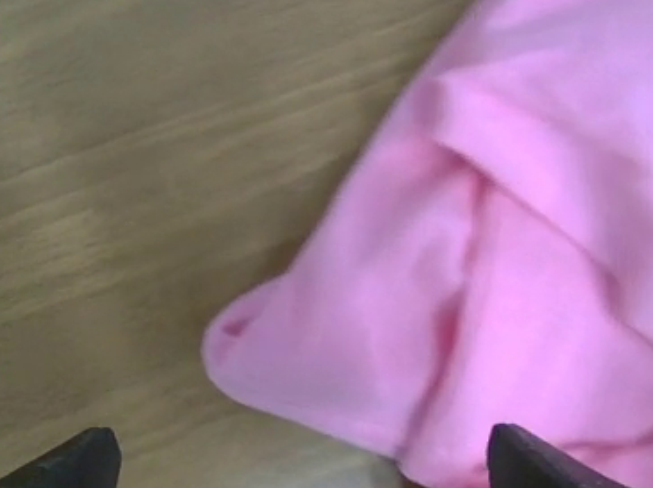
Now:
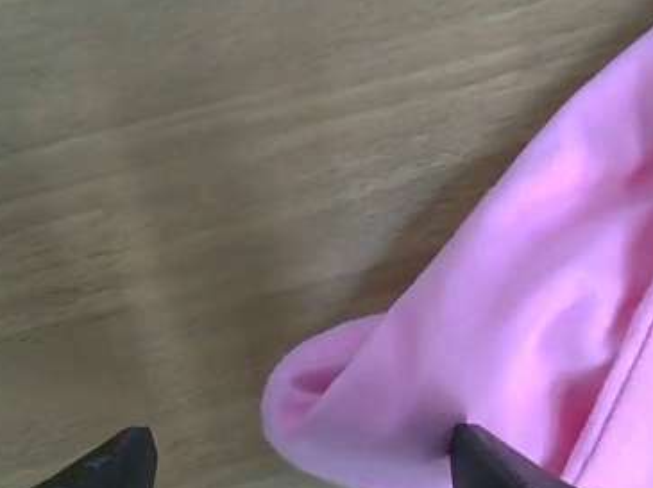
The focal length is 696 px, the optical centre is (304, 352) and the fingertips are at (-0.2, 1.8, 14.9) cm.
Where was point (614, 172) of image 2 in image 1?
[455, 135]
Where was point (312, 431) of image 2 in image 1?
[246, 370]
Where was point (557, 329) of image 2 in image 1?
[424, 263]
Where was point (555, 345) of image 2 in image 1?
[425, 276]
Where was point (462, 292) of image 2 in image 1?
[347, 240]
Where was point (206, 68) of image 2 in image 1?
[161, 94]
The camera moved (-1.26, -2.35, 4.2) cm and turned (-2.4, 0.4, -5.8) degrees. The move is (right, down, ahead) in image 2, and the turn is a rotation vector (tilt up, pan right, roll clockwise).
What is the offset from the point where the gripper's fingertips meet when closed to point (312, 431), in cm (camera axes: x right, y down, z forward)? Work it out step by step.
In image 1: (246, 370)
Lens distortion: small
With the camera's turn undone = (246, 370) rotated by (2.4, -0.4, 5.8) degrees = (241, 335)
Disparity in y = 335 - 431 = -96 px
Pixels from centre = 335 - 352 = -17 px
Depth = (focal length * move down - pixels from centre * move ahead) / disparity = (696 * (-2.35) - (-17) * 4.2) / (-96) = (-1635.6 - (-71.4)) / (-96) = -1564.2 / (-96) = 16.3 cm
Right of the camera = (x - centre x) * depth / focal length = (312 - 304) * 16.3 / 696 = 0.2 cm
Down from the camera = (y - centre y) * depth / focal length = (431 - 352) * 16.3 / 696 = 1.9 cm
From the fingertips = (right, down, depth) - fingertips = (0.2, 1.9, 16.3) - (-0.2, 1.8, 14.9) = (0.4, 0.1, 1.4) cm
Between the fingers? maybe
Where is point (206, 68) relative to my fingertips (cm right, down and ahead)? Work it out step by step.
In image 1: (161, 94)
Lens distortion: small
With the camera's turn undone = (161, 94) rotated by (2.4, -0.4, 5.8) degrees = (182, 46)
Disparity in x = 182 - 206 = -24 px
Pixels from centre = 182 - 304 = -122 px
Depth = (focal length * move right - pixels from centre * move ahead) / disparity = (696 * (-1.26) - (-122) * 4.2) / (-24) = (-876.96 - (-512.4)) / (-24) = -364.56 / (-24) = 15.2 cm
Right of the camera = (x - centre x) * depth / focal length = (206 - 304) * 15.2 / 696 = -2.1 cm
Down from the camera = (y - centre y) * depth / focal length = (68 - 352) * 15.2 / 696 = -6.2 cm
From the fingertips = (right, down, depth) - fingertips = (-2.1, -6.2, 15.2) - (-0.2, 1.8, 14.9) = (-1.9, -8.0, 0.3) cm
Between the fingers? no
